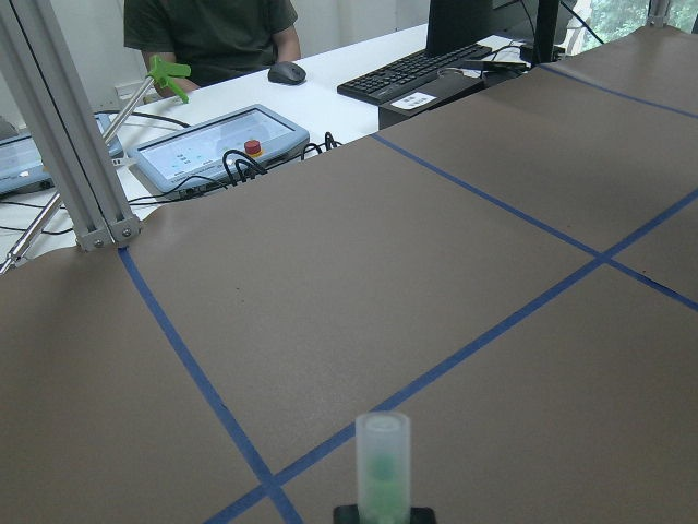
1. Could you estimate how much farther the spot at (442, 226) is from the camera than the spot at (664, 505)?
With the spot at (664, 505) set to zero depth, the spot at (442, 226) sits at 25.6 centimetres.
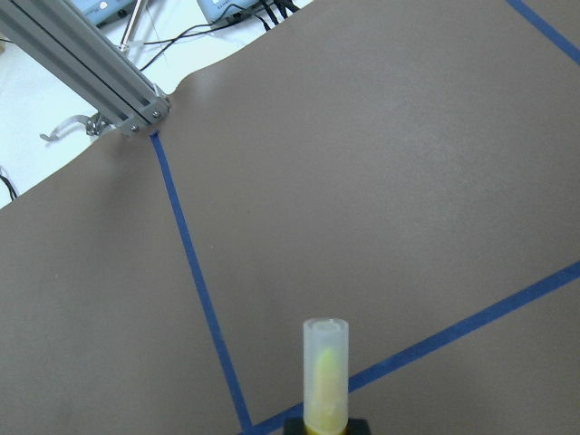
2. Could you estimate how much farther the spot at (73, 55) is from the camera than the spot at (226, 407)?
With the spot at (226, 407) set to zero depth, the spot at (73, 55) sits at 6.9 centimetres.
